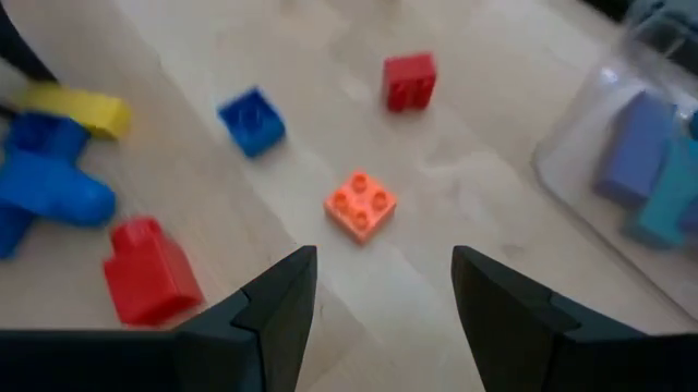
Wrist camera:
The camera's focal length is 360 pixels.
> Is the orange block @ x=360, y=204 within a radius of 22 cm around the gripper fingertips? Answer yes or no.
Yes.
